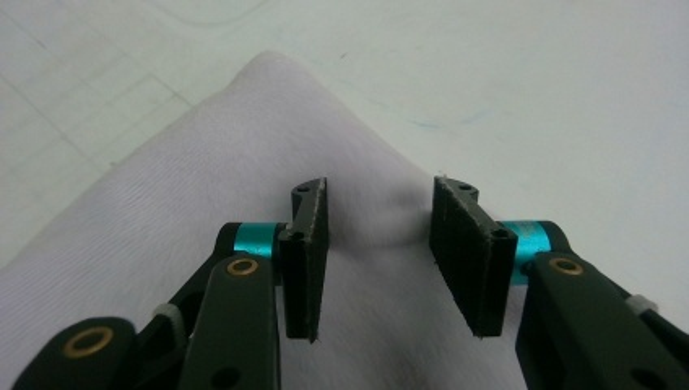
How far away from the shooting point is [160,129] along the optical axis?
6.35 inches

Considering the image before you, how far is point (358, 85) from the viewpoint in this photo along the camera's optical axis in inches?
6.89

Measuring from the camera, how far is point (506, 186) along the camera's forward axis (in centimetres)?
15.4

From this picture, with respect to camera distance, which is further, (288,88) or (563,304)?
(288,88)

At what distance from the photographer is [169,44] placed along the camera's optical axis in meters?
0.183

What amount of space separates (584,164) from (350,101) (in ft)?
0.367

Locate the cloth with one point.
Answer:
(244,163)

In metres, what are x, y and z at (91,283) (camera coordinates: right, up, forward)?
(-0.078, -0.028, 0.109)

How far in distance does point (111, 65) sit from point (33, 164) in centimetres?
6.0

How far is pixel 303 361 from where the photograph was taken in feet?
0.343

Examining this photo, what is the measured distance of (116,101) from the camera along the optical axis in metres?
0.167

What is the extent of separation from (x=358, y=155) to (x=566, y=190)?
9.4 centimetres

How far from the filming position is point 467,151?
0.161m

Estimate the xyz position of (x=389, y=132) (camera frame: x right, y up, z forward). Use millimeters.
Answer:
(21, 29, 164)

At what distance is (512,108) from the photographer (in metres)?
0.172

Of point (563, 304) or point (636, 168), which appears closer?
point (563, 304)

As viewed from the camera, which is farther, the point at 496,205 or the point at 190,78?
the point at 190,78

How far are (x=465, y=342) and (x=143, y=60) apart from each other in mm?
192
